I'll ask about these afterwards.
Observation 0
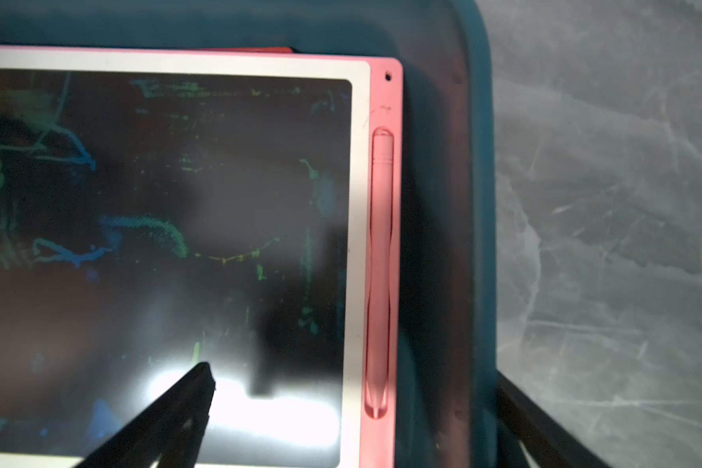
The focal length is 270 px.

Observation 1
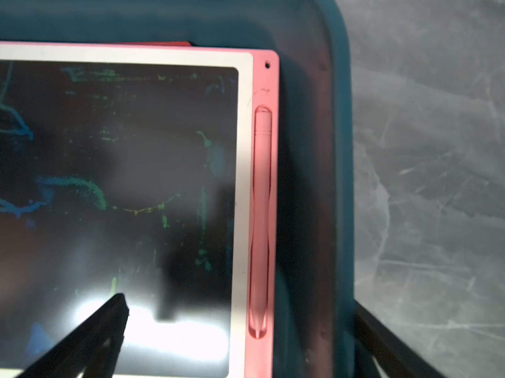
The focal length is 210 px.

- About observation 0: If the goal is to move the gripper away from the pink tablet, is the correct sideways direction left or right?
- right
